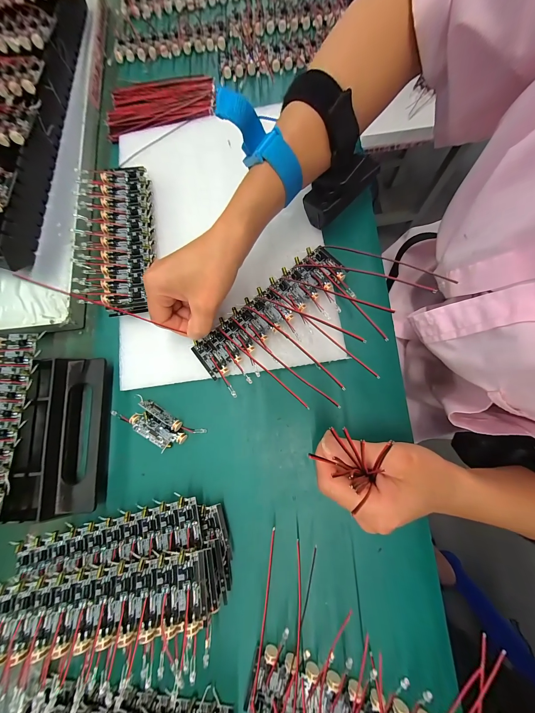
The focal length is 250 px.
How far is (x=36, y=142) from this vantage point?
27.1 cm

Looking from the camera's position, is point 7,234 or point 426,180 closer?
point 7,234

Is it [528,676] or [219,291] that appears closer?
[219,291]

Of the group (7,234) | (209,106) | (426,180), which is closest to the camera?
(7,234)

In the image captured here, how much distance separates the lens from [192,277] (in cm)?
18.4

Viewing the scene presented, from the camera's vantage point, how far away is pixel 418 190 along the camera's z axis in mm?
1075

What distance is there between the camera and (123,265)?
245 millimetres

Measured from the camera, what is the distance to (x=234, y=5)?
348mm

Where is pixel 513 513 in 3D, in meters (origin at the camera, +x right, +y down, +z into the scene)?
(0.178, 0.115, 0.180)

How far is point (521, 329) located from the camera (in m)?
0.17

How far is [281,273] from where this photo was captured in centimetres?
24.7

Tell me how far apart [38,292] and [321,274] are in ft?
0.95

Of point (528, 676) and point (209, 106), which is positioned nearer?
point (209, 106)

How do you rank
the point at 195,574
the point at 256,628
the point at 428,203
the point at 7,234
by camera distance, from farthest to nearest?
the point at 428,203, the point at 7,234, the point at 256,628, the point at 195,574

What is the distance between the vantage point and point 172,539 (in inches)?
7.75

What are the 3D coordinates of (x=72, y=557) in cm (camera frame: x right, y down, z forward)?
(-16.0, 16.4, 20.2)

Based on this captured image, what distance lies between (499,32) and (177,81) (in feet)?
1.18

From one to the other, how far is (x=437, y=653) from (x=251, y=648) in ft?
0.45

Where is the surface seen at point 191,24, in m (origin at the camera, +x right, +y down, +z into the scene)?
(-0.104, -0.454, 0.339)

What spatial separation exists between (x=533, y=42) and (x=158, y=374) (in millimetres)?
343

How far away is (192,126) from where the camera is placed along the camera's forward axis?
30.0 centimetres

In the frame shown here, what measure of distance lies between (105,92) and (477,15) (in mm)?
421

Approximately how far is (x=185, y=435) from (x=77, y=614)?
137 millimetres
